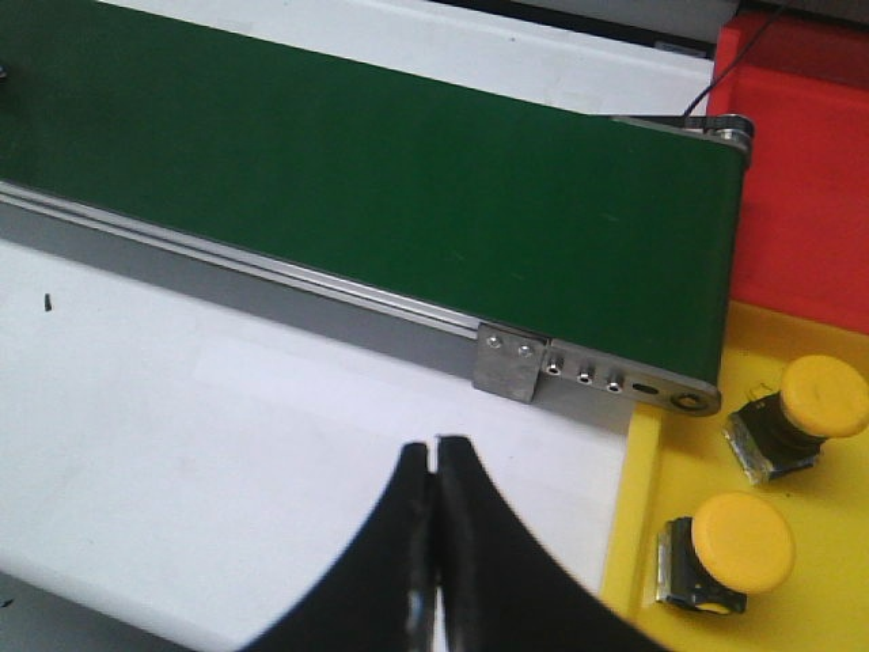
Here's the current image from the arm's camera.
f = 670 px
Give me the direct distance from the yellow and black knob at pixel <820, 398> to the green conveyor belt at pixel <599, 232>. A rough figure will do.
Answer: 12 cm.
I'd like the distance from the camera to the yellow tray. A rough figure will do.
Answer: 35 cm.
